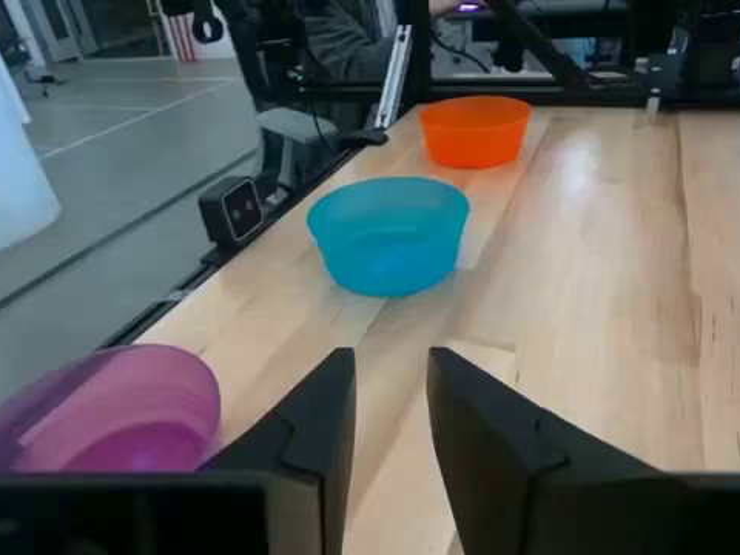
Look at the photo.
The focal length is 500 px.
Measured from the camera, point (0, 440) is 22.5cm away.
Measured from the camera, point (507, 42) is 76.3cm away.
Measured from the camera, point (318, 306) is 35.3cm away.
